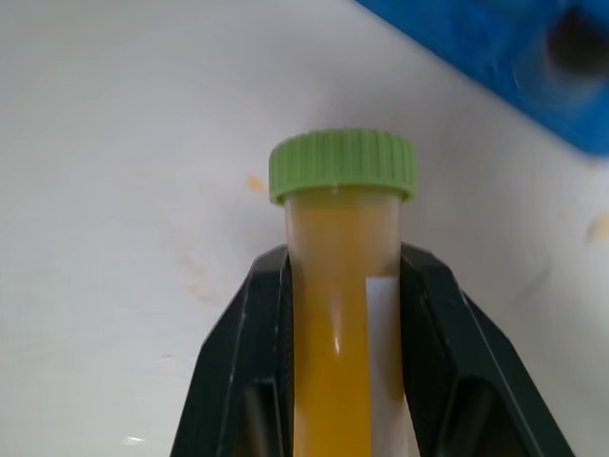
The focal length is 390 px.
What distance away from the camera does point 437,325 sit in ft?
0.21

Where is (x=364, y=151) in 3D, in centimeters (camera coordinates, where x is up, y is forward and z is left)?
(1.6, 7.7, -1.2)

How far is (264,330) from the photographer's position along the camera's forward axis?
64 millimetres

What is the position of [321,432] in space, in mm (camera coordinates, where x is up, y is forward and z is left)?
(-41, 77, -3)

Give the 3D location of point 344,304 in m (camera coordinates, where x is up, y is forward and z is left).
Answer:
(-0.015, 0.077, -0.008)

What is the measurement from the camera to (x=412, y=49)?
14.6 centimetres

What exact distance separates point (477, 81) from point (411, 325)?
108 mm

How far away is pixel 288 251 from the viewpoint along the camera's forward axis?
0.09 metres

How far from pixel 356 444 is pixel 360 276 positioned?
0.03 metres

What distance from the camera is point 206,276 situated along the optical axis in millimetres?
125

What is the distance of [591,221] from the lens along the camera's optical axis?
0.433 feet

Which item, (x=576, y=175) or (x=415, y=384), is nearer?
(x=415, y=384)

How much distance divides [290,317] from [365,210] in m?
0.03

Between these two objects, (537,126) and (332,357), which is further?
(537,126)

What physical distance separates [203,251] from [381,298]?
0.227 feet

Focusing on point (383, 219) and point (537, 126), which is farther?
point (537, 126)

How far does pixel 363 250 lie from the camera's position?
0.256 ft

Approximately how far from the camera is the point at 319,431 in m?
0.08

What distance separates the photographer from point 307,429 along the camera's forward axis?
0.08 m
